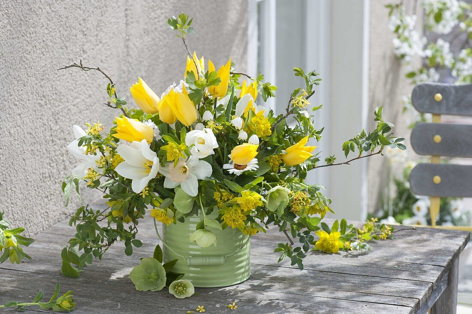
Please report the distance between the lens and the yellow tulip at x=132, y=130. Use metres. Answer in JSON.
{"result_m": 1.31}
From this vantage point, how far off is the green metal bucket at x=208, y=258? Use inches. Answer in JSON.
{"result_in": 55}
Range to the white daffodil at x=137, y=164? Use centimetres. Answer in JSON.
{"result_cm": 132}
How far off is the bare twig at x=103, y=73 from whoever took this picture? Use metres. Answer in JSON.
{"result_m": 1.35}
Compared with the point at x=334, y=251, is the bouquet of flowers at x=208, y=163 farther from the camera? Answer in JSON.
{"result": false}
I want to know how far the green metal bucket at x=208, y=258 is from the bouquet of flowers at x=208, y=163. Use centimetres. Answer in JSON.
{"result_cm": 17}
